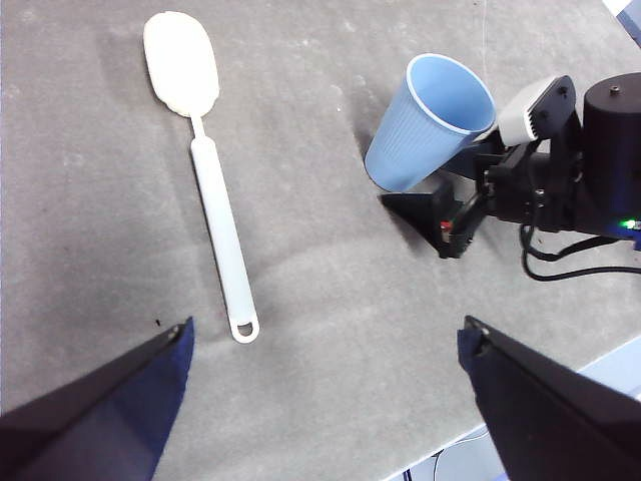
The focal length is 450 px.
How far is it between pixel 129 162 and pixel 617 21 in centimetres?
93.6

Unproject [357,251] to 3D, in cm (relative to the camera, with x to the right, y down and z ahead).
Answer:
(2.5, 0.9, 39.7)

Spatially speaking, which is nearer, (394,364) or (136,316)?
(136,316)

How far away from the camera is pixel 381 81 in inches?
20.45

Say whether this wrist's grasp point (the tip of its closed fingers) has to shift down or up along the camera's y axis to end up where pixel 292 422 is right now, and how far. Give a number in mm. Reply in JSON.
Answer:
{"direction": "down", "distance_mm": 97}

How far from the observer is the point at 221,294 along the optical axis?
0.33 m

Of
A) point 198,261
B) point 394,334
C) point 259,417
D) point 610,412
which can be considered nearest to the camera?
point 610,412

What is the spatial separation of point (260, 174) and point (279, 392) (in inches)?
7.26

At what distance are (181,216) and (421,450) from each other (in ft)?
0.82

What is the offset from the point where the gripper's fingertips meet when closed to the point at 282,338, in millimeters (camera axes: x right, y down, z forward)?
(-33, 45, 203)

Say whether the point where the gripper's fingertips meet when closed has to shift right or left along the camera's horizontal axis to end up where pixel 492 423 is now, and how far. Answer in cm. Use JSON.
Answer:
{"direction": "right", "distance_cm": 4.1}

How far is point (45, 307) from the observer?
0.942 feet

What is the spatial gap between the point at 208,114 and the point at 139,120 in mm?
59

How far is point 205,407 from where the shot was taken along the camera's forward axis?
11.59 inches

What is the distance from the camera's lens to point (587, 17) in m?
0.82

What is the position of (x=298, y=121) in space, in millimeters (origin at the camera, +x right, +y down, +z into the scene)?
(-29, -117, 445)

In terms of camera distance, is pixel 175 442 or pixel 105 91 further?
pixel 105 91

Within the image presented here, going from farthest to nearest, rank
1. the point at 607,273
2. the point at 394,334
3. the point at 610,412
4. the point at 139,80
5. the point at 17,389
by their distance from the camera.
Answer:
1. the point at 607,273
2. the point at 139,80
3. the point at 394,334
4. the point at 17,389
5. the point at 610,412

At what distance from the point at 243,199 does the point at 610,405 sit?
1.073ft

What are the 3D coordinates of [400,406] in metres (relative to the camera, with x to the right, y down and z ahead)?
(0.054, 0.125, 0.346)

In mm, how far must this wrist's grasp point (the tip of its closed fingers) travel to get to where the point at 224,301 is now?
213

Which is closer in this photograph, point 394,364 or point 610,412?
point 610,412

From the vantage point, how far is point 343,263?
38.6 centimetres

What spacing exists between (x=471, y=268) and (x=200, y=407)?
0.902 feet

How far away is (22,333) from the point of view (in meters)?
0.28

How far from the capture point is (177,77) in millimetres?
364

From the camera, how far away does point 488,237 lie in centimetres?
46.6
